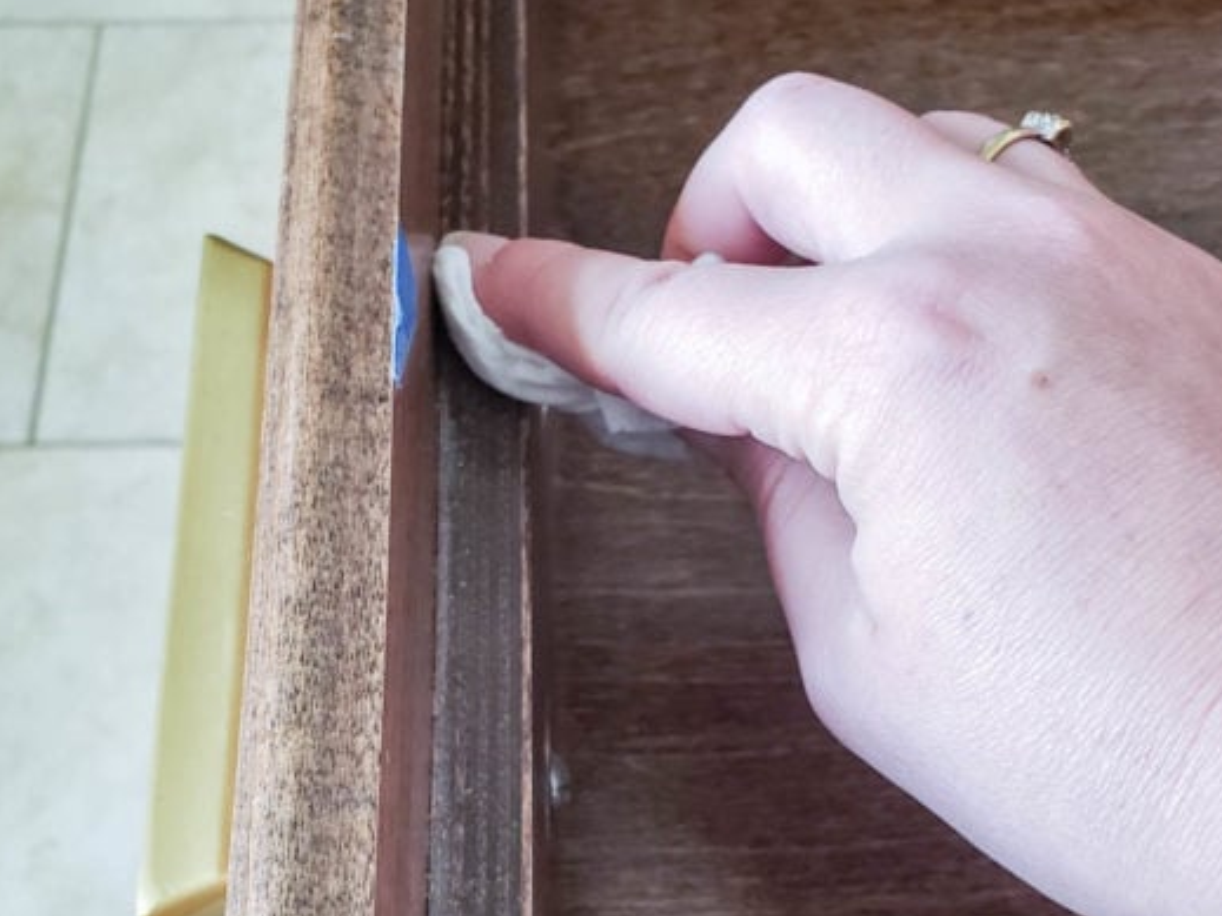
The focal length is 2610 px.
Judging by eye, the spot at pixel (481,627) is 0.451 m from the camera.
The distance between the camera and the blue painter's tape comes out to 0.440 m.
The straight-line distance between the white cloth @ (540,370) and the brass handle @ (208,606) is 0.081 m.
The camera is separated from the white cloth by 0.467 m.
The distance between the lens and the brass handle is 0.494 m.
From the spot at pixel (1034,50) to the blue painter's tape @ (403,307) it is 0.177 m.
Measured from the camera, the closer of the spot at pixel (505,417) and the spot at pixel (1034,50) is the spot at pixel (505,417).
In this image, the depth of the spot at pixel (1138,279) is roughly 0.442 m.
